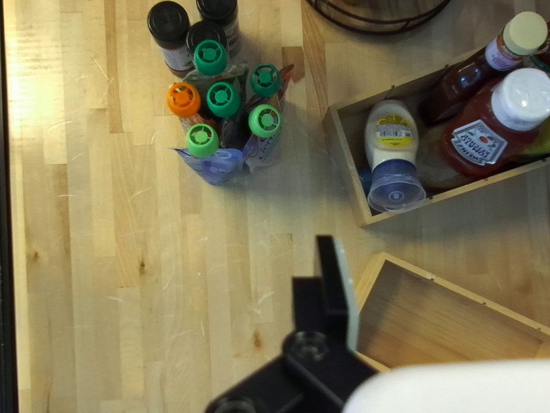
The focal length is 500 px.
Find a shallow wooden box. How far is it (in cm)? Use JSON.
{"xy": [347, 114], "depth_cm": 60.7}
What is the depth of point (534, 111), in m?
0.45
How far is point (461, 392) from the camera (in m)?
0.07
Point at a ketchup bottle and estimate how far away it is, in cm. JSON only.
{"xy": [488, 134], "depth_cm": 50.0}
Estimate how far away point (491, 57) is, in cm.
47.7
